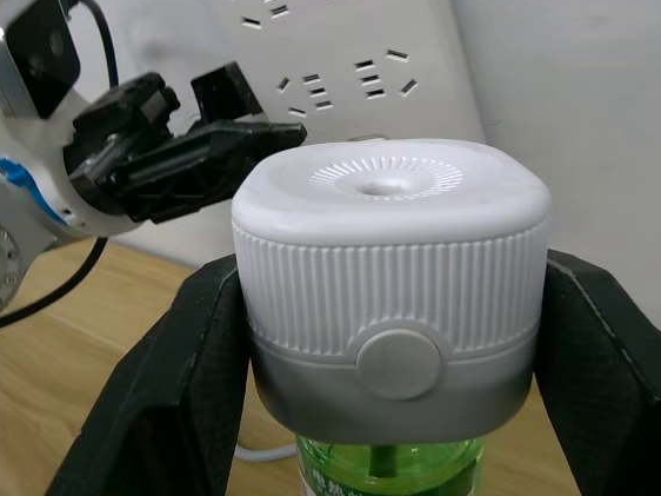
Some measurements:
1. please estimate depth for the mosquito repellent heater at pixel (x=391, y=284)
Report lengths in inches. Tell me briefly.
The mosquito repellent heater at pixel (x=391, y=284) has a depth from the camera of 2.6 inches.
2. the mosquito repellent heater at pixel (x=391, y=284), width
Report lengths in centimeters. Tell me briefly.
Measured across, the mosquito repellent heater at pixel (x=391, y=284) comes to 5.0 centimeters.
